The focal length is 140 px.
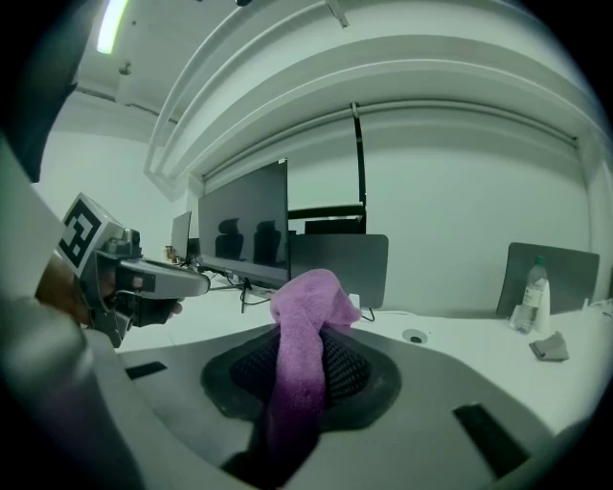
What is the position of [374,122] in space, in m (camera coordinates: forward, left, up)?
(0.596, -0.369, 0.690)

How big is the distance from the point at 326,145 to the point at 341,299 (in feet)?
2.99

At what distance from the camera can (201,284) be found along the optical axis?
0.15 m

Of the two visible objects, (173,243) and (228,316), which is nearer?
(228,316)

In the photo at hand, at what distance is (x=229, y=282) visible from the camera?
70.9 cm

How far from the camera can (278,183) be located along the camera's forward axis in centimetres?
37.5

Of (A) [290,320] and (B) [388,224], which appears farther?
(B) [388,224]

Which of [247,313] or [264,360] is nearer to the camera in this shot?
[264,360]

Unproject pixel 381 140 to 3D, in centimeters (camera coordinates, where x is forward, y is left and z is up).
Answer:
(59.3, -39.0, 56.5)

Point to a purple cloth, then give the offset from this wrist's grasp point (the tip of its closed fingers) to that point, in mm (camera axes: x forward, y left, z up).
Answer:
(299, 354), offset (-37, -3, -5)

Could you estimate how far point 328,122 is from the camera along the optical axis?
2.365ft

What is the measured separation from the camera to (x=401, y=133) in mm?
537

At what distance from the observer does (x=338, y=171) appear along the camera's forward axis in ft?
2.37

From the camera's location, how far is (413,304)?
0.57m

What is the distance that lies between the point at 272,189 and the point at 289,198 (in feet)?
1.72

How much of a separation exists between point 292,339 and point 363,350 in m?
0.04

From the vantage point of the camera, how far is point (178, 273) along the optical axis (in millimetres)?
128

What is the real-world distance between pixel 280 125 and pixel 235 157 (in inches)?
22.31
